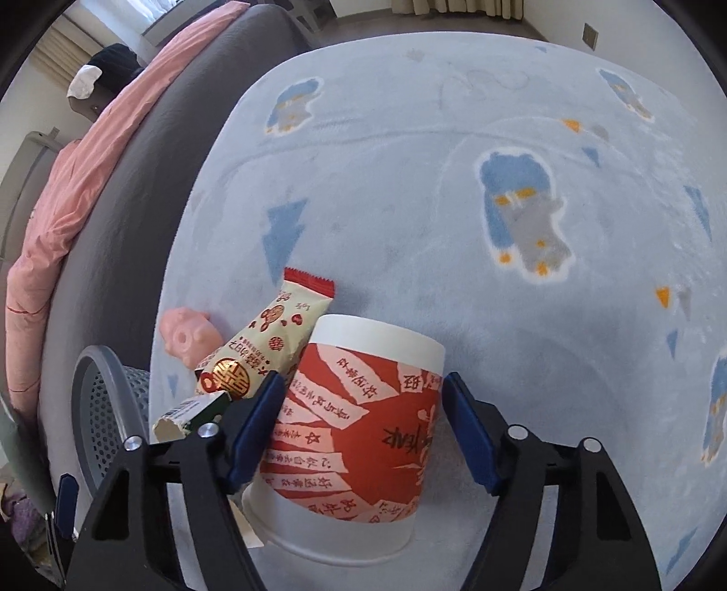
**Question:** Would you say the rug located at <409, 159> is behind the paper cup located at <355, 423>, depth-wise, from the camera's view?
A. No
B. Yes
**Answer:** B

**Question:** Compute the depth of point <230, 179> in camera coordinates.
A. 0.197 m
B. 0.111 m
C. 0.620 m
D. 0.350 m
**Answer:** A

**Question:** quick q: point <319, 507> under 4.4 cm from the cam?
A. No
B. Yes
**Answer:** A

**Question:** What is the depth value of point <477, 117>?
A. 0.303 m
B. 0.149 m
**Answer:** B

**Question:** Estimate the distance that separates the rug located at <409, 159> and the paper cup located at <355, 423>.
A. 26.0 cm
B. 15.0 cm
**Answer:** B

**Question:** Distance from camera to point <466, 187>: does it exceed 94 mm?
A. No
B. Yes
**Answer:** B

